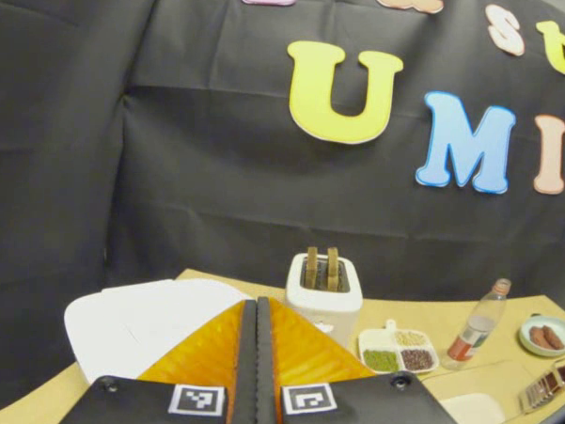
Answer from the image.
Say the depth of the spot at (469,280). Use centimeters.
About 82.1 cm from the camera.
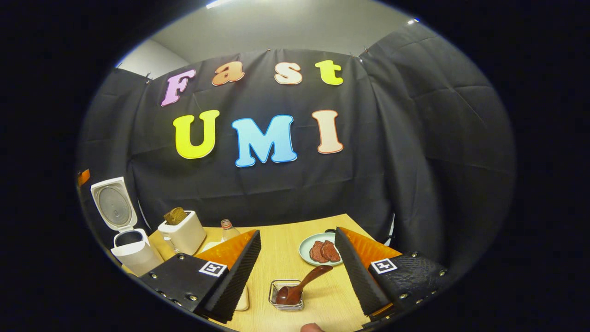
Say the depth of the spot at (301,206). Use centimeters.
About 86.9 cm from the camera.
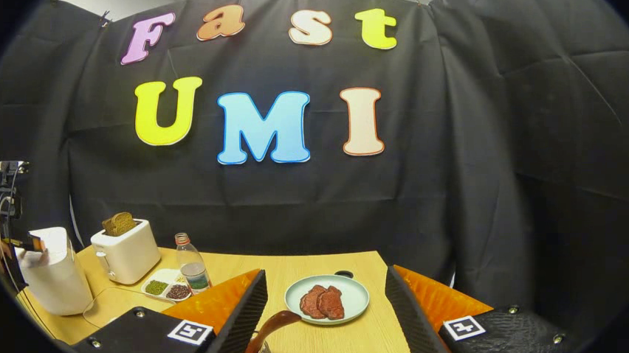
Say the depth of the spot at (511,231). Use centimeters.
About 58.1 cm from the camera.
